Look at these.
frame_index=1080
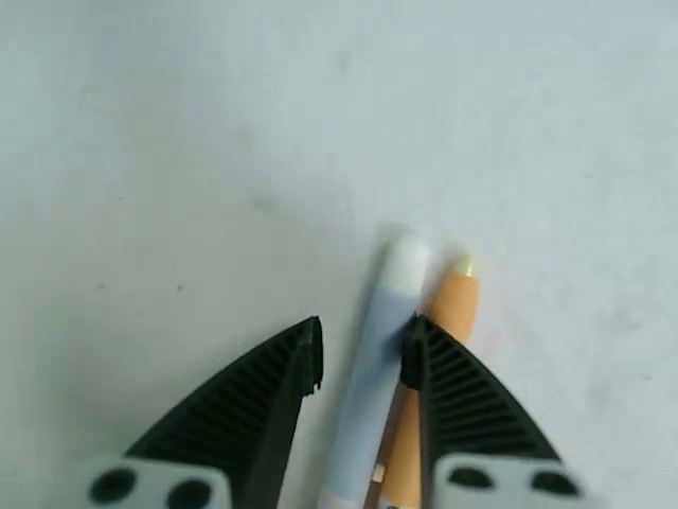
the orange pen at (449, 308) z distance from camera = 13.2 centimeters
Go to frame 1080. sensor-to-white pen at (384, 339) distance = 13.5 centimeters
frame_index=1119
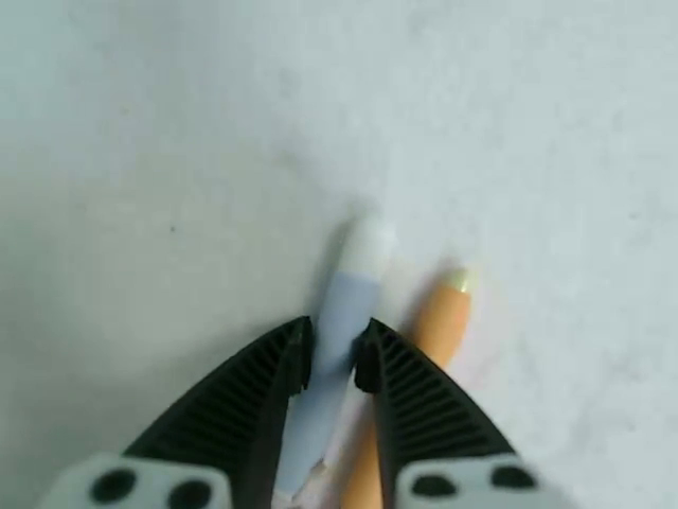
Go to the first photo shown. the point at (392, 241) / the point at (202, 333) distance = 6.2 centimeters
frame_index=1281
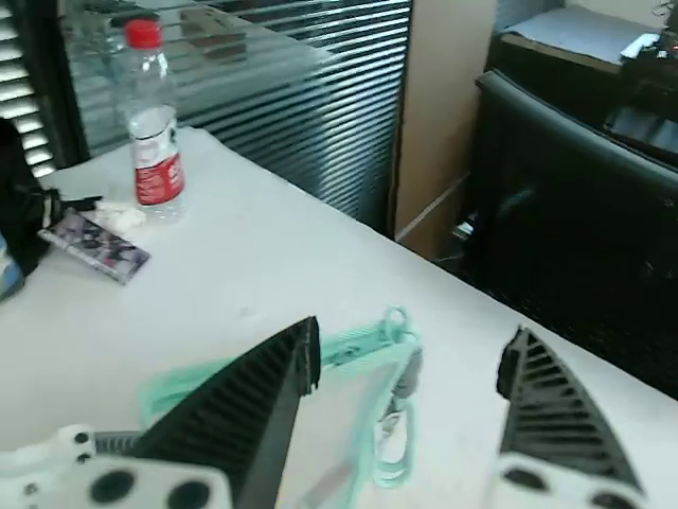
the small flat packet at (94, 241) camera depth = 51.0 centimeters
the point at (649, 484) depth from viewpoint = 40.0 centimeters
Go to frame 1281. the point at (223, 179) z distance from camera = 66.2 centimeters
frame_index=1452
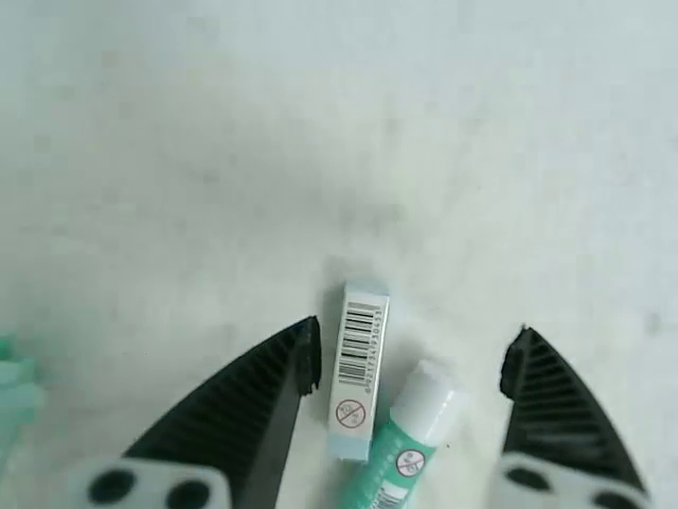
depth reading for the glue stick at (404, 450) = 16.6 centimeters
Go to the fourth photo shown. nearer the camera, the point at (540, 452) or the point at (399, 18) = The point at (540, 452)
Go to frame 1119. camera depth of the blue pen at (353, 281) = 14.0 centimeters
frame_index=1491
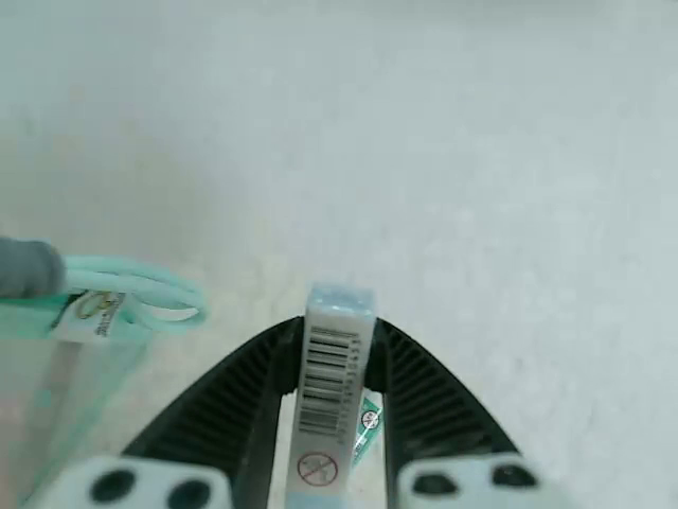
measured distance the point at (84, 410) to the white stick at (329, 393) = 22.9 centimeters
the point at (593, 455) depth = 29.2 centimeters
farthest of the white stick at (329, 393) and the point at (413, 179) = The point at (413, 179)
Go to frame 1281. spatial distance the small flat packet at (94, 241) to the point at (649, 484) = 57.4 centimeters
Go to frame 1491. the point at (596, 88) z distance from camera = 32.7 centimeters
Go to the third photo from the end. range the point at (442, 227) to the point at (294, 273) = 108.7 centimeters
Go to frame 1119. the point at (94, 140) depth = 14.2 centimeters
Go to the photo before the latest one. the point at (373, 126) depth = 16.9 centimeters
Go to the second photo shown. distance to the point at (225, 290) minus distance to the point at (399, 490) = 7.3 centimeters
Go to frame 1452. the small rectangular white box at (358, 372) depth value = 16.8 centimeters
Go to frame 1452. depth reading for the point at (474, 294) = 17.5 centimeters
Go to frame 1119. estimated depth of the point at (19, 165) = 14.3 centimeters
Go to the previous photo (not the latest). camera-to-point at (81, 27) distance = 17.1 centimeters
